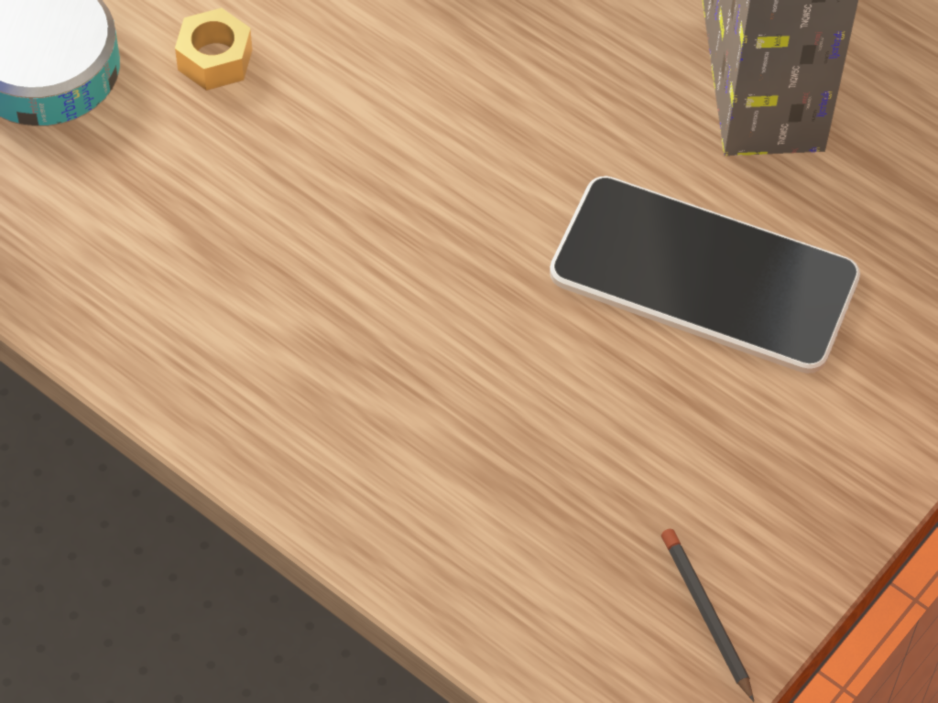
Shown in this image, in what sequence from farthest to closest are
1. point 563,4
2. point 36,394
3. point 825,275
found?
1. point 36,394
2. point 563,4
3. point 825,275

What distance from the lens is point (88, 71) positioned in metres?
1.46

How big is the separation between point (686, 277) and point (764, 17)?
148 mm

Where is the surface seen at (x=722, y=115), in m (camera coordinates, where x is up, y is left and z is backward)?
(0.132, -0.141, -1.472)

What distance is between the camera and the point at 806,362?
1.39 m

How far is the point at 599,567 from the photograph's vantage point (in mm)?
1337

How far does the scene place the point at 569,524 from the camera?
134.9 cm

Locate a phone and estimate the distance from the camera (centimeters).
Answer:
(705, 274), 142.2 centimeters

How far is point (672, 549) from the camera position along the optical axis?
1336 millimetres

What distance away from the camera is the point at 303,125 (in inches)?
58.27

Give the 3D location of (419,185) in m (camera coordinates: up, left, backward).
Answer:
(0.092, 0.027, -1.460)

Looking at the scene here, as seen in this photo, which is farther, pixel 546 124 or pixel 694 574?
pixel 546 124

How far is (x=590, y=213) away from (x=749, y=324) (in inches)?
4.30

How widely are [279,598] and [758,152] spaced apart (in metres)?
0.71

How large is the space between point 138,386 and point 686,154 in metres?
0.33

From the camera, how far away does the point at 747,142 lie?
146.3 centimetres

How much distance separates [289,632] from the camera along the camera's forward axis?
2027 millimetres

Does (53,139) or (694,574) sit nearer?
(694,574)
